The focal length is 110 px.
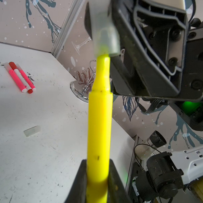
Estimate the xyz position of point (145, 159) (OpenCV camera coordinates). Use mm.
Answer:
(194, 241, 522)

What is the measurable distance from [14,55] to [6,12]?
0.168 meters

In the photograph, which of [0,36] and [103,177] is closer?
[103,177]

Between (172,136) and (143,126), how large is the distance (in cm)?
14.2

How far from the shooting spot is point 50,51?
0.743 m

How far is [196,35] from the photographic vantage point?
104 millimetres

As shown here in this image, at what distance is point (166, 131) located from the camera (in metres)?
0.612

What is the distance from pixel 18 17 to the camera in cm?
48.9

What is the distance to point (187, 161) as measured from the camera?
307mm

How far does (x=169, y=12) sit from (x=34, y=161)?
12.63 inches

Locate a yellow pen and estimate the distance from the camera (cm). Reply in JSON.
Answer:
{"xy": [99, 119], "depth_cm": 6.7}

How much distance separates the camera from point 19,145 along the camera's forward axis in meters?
0.254

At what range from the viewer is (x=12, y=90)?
1.114 feet

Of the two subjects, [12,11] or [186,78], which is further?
[12,11]

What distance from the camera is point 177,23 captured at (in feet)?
0.288

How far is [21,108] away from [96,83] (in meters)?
0.340

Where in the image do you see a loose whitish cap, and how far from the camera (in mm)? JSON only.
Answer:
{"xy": [32, 130], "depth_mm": 295}

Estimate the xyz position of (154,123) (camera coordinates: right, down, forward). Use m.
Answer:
(0.280, 0.107, 0.625)

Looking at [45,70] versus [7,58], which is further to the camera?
[45,70]
